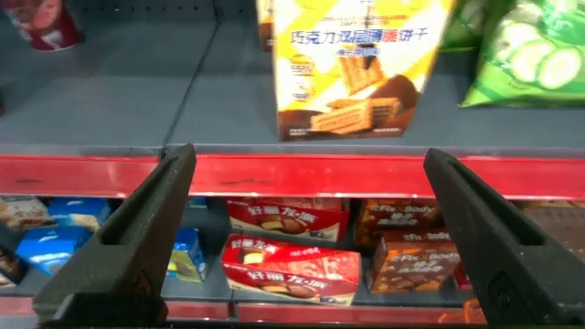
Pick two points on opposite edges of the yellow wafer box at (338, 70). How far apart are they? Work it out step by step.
Physical span ≈ 11.9 cm
Endpoints: (275, 70), (430, 70)
Span in the image = 430 - 275 = 155 px
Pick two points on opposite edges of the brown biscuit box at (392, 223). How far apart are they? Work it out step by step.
Physical span ≈ 14.3 cm
Endpoints: (357, 223), (432, 223)
Span in the image = 432 - 357 = 75 px
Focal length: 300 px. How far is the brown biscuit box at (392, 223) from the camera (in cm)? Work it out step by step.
Depth = focal length * physical span / span in the image = 300 * 14.3 / 75 = 57.2 cm
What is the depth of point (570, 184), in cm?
28.1
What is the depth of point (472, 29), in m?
0.371
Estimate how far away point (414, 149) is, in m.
0.274
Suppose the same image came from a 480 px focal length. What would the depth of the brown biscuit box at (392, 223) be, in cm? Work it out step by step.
Depth = focal length * physical span / span in the image = 480 * 14.3 / 75 = 91.5 cm
